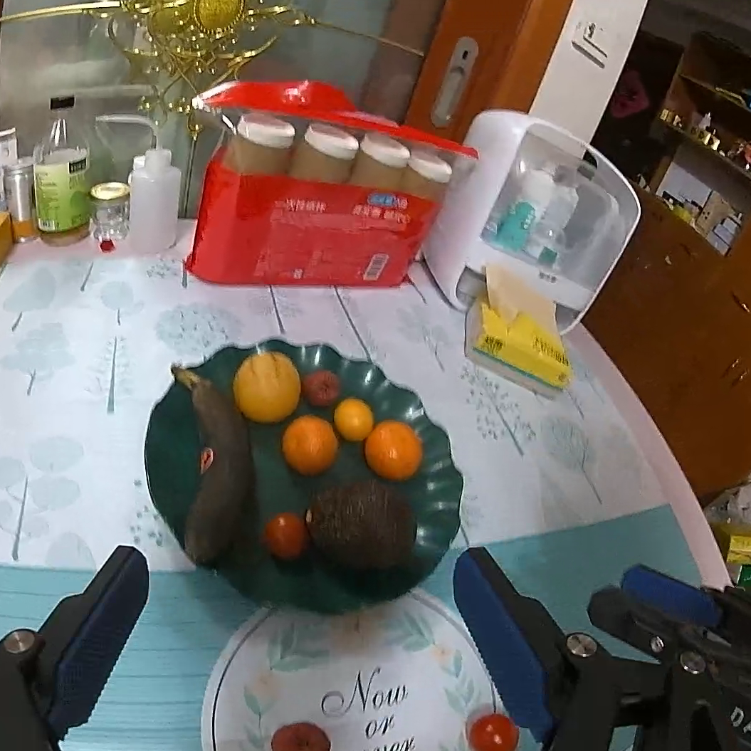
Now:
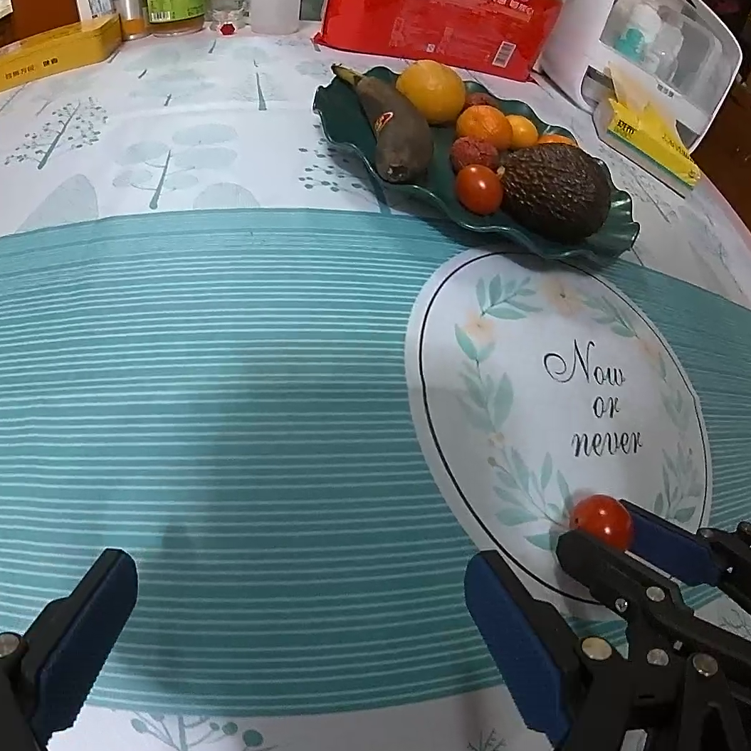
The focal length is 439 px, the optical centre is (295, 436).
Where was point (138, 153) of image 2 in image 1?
[1, 474]
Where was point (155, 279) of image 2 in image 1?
hidden
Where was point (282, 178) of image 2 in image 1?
[116, 527]
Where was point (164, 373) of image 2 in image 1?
hidden
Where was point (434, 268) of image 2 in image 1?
[234, 630]
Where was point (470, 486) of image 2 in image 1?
out of view
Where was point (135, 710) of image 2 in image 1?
out of view
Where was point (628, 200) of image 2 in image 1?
[459, 479]
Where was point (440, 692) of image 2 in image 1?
out of view
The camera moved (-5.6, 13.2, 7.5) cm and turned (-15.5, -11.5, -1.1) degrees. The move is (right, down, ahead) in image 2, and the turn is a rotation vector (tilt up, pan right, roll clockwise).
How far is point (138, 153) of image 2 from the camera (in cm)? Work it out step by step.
In image 1: (1, 474)
Lens distortion: too large to triangulate
Depth by eye ~ 23.2 cm
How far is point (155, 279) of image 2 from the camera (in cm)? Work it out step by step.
In image 1: hidden, so can't triangulate
Depth by eye ~ 18.7 cm
